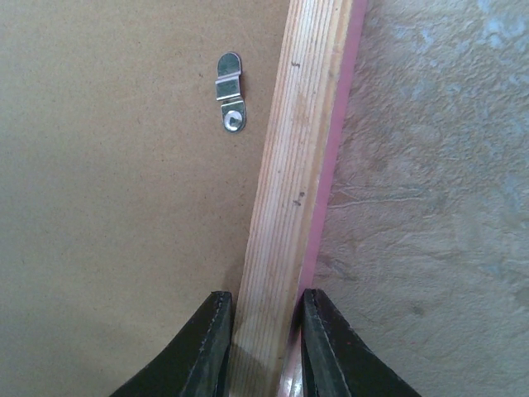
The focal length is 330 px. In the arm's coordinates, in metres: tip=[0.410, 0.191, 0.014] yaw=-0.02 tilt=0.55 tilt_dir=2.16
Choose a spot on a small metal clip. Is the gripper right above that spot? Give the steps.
Small metal clip: at (228, 66)
Going straight down, the gripper lands at: (266, 309)
Offset right in the picture ≈ -0.013 m
Offset up in the picture ≈ 0.074 m
Picture right, in the arm's axes = (cos(yaw), sin(yaw)) = (cos(-0.02), sin(-0.02)) = (1.000, -0.020)
Picture up, in the arm's axes = (-sin(yaw), cos(yaw)) = (0.020, 1.000)
Move = offset right × picture right + offset up × picture up = -0.013 × (1.000, -0.020) + 0.074 × (0.020, 1.000) = (-0.012, 0.074) m
New position = tip + move = (0.410, 0.191) + (-0.012, 0.074) = (0.398, 0.265) m
Distance to move = √((-0.012)² + 0.074²) = 0.075 m
Lined up (within 0.02 m)? 0.075 ≥ 0.02, so no
